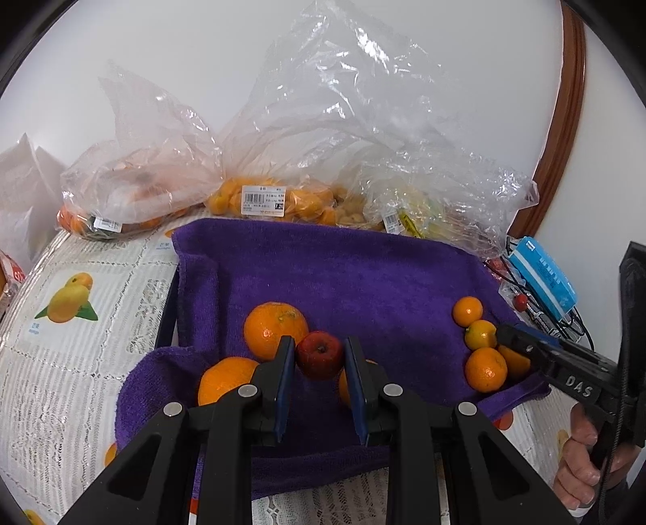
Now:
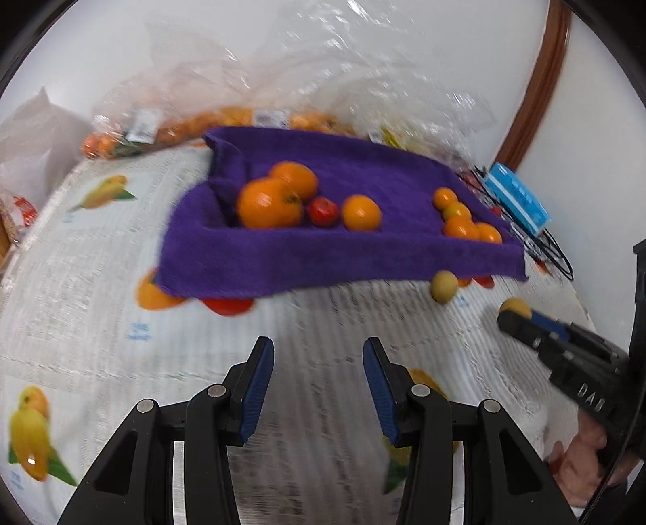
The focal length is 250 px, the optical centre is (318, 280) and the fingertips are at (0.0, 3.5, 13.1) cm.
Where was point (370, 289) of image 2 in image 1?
[364, 480]
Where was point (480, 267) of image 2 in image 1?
[501, 399]
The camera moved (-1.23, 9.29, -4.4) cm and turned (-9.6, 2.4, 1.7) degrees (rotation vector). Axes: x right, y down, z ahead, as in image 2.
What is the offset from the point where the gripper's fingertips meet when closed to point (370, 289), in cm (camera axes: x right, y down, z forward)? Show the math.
In image 1: (364, 480)
Lens distortion: too large to triangulate
Estimated depth ≈ 17.7 cm
Right of the camera = (x - centre x) · depth / focal length = (370 - 318) · 17.7 / 250 = 3.7 cm
Down from the camera = (y - centre y) · depth / focal length = (289 - 280) · 17.7 / 250 = 0.6 cm
From the fingertips = (right, down, depth) - fingertips = (3.7, 0.6, 17.7) - (0.0, 3.5, 13.1) = (3.7, -2.9, 4.6) cm
Between the fingers? no
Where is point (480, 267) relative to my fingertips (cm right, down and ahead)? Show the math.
In image 1: (501, 399)
Lens distortion: too large to triangulate
Estimated depth ≈ 21.0 cm
Right of the camera ≈ 16.1 cm
Down from the camera ≈ -1.3 cm
From the fingertips = (right, down, depth) - fingertips = (16.1, -1.3, 21.0) - (0.0, 3.5, 13.1) = (16.1, -4.8, 7.9) cm
Between the fingers? no
